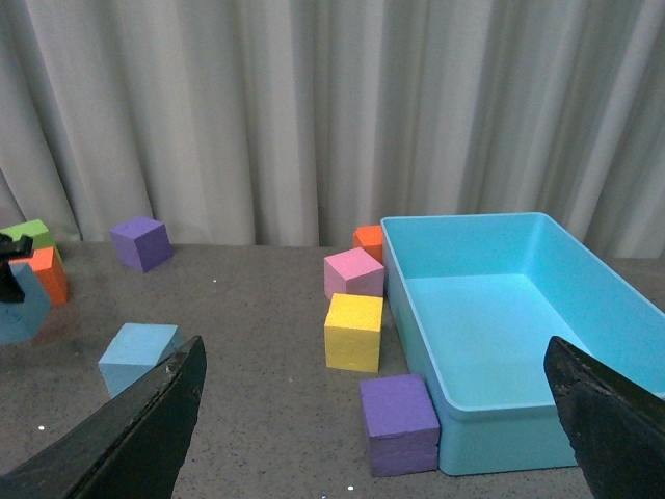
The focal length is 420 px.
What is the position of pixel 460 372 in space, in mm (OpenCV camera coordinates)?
(143, 132, 462)

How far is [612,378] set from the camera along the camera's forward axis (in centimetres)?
8.2

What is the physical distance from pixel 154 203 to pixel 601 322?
2.256 feet

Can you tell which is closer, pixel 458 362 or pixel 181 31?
pixel 458 362

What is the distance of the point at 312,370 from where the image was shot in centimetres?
47.0

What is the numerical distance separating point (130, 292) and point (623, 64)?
0.766 meters

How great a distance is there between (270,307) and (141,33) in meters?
0.424

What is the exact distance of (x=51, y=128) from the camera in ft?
2.130

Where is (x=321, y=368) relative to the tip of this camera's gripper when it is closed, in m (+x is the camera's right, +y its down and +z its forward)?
(-0.021, 0.107, 0.371)

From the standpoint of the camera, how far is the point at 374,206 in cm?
69.7

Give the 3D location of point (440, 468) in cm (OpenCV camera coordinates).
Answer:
(9.4, 18.9, 36.2)

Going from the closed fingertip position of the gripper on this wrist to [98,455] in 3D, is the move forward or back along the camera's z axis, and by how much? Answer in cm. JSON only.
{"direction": "back", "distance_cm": 3.8}

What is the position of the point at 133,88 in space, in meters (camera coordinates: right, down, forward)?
(-0.301, -0.250, 0.620)

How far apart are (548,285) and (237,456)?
0.453 m

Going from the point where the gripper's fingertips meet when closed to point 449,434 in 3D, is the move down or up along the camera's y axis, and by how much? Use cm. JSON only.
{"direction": "down", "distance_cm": 12.2}

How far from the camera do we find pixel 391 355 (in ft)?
1.601

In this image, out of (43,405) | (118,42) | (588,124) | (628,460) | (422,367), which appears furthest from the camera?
(588,124)

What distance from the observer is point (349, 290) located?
528 millimetres

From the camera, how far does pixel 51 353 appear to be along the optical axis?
0.497m

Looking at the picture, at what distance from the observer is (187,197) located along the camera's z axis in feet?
2.264

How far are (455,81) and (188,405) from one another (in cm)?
62.1

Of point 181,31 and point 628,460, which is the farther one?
point 181,31

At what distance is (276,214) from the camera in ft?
2.342

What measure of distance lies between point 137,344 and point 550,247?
0.528 metres

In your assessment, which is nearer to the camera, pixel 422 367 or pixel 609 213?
pixel 422 367

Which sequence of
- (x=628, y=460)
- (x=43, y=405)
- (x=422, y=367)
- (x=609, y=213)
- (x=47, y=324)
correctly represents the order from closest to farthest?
(x=628, y=460), (x=422, y=367), (x=43, y=405), (x=47, y=324), (x=609, y=213)

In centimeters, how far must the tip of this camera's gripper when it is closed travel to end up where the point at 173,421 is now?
4.5
